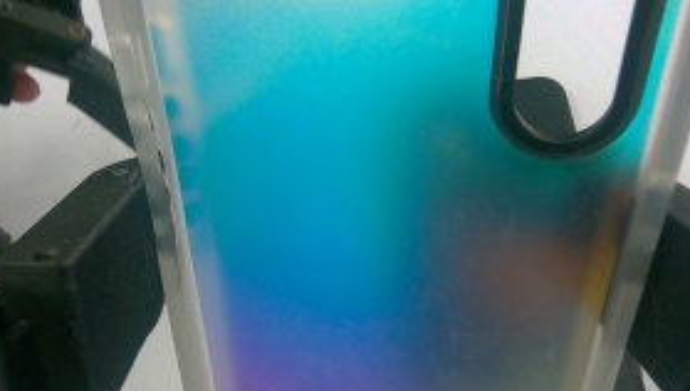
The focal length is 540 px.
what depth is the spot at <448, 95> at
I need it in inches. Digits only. 2.6
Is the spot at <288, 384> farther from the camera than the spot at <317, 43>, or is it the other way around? spot at <288, 384>
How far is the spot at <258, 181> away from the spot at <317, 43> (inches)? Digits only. 0.8
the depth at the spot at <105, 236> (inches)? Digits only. 2.8
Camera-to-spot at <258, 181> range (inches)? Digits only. 2.9
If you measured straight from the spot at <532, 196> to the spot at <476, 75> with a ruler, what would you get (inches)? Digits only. 0.7
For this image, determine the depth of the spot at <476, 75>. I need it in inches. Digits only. 2.6
